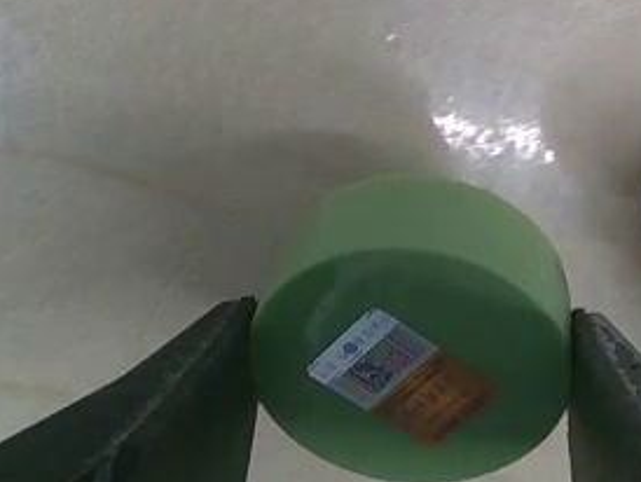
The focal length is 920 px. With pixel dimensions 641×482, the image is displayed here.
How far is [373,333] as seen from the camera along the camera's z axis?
0.134 meters

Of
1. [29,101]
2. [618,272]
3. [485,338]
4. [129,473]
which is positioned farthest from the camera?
[618,272]

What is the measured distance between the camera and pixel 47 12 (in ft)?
0.480

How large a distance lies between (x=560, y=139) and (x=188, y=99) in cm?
7.0

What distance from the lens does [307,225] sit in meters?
0.140

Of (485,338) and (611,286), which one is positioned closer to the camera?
(485,338)

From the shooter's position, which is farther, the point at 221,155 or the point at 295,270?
the point at 221,155

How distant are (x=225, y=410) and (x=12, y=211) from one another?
56 millimetres

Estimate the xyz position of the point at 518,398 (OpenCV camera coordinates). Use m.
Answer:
(0.030, 0.024, 0.136)

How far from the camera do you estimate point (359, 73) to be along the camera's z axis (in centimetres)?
15.9

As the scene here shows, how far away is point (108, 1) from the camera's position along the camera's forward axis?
147mm

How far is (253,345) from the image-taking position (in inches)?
5.50

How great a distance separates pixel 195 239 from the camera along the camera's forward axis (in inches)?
6.58

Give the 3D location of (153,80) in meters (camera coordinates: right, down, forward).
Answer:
(-0.027, -0.026, 0.154)

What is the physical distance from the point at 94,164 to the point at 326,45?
0.043 meters

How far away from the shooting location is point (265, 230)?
6.64 inches

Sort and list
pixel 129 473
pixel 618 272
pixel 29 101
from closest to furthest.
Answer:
pixel 129 473, pixel 29 101, pixel 618 272

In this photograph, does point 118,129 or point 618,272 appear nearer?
point 118,129

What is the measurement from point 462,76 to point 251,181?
0.042 meters

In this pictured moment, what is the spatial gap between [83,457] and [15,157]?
0.077 meters

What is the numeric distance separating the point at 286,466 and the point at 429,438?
0.056 m

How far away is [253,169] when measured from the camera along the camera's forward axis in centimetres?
16.3

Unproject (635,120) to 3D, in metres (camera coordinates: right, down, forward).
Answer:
(0.062, -0.024, 0.173)
